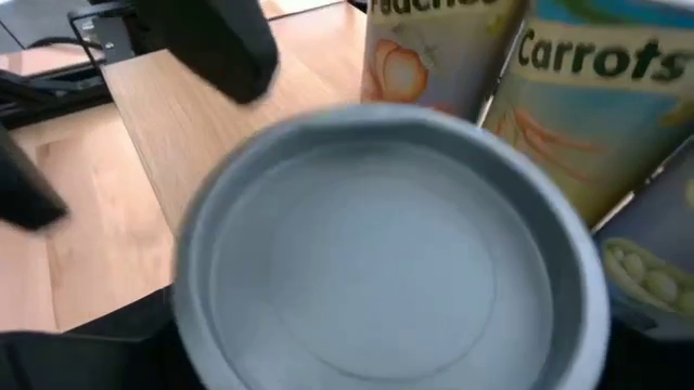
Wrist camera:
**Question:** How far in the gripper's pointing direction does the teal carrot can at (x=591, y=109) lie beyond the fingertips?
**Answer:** 14 millimeters

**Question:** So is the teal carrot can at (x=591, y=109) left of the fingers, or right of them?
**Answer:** right

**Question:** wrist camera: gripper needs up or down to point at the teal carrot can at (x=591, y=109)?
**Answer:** up

